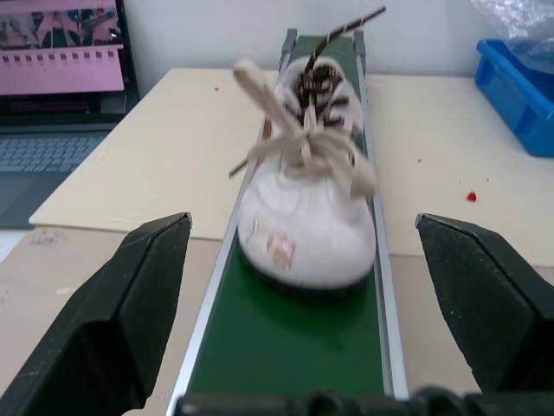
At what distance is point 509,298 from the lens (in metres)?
0.064

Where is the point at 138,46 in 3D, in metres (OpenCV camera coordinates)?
(-0.242, -0.288, 0.599)

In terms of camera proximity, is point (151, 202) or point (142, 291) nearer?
point (142, 291)

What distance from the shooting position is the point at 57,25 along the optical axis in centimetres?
55.8

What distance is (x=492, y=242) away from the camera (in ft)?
0.243

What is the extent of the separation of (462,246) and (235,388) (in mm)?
105

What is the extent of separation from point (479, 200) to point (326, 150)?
9.66 inches

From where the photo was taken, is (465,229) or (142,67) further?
(142,67)

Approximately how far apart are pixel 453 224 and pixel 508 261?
0.057 feet

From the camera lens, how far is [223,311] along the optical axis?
16.5 cm

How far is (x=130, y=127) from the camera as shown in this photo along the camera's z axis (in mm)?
446

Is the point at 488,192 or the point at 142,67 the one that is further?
the point at 142,67

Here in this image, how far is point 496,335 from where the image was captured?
0.221 ft

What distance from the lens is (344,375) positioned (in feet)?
0.464

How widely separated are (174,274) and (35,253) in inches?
10.55

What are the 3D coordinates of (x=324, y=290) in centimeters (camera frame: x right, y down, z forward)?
(2.4, 4.0, 16.7)

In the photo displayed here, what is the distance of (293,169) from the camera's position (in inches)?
6.86

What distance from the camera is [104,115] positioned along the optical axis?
59.7cm

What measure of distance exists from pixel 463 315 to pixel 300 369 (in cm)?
8.5

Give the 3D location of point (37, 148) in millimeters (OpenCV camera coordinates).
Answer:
(-393, -99, 557)

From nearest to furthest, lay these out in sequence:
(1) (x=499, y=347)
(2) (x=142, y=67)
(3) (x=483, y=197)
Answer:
(1) (x=499, y=347) → (3) (x=483, y=197) → (2) (x=142, y=67)

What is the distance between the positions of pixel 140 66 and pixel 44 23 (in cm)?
15.6

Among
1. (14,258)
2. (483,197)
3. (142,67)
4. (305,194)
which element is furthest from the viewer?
(142,67)
